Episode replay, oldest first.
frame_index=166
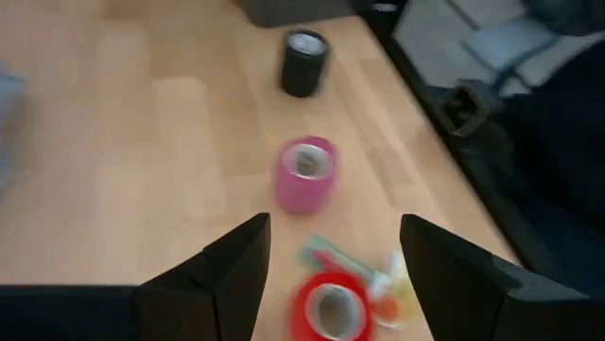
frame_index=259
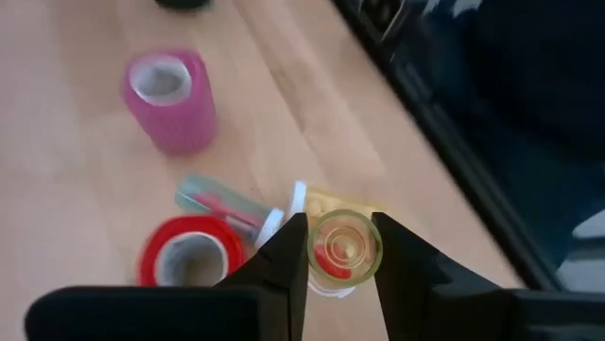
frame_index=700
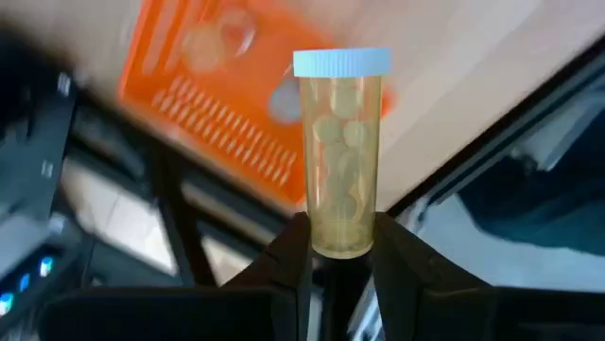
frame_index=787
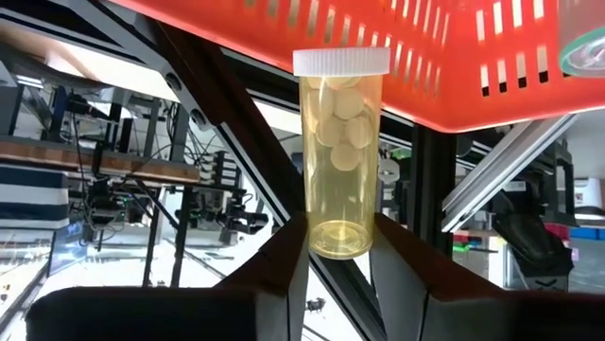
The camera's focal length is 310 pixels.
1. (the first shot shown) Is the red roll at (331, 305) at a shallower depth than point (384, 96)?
yes
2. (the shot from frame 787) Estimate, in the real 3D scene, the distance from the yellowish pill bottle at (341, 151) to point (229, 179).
64 inches
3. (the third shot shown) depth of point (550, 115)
9 inches
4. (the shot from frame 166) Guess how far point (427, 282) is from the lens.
3 inches
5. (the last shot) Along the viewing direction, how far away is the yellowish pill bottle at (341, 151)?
4 inches
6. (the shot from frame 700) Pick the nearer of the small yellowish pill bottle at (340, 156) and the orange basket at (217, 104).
the small yellowish pill bottle
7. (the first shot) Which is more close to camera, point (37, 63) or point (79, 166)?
point (79, 166)
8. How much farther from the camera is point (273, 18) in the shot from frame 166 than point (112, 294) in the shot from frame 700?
15 inches
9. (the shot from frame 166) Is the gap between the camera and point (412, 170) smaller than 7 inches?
no
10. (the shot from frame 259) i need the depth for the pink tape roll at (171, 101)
7 inches
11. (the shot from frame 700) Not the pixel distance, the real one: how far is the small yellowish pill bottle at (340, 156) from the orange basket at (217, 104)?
7 inches
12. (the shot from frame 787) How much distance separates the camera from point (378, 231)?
4 inches
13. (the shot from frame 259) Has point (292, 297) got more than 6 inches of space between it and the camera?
no
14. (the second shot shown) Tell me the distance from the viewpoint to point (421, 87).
11 inches
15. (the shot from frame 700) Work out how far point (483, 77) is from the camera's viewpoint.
9 inches
